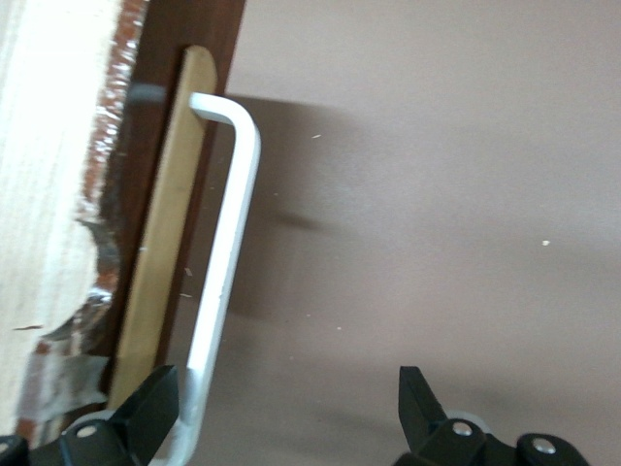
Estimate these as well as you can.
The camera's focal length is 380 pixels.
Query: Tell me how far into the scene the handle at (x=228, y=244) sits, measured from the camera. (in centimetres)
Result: 15.4 centimetres.
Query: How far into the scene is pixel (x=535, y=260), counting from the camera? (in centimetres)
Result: 26.8 centimetres.
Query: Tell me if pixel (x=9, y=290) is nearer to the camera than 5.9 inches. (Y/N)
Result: N.
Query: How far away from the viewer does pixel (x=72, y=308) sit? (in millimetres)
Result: 195 millimetres.
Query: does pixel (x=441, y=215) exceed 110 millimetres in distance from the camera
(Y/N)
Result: Y.
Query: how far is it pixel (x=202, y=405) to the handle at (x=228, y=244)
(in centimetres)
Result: 6.7 centimetres.
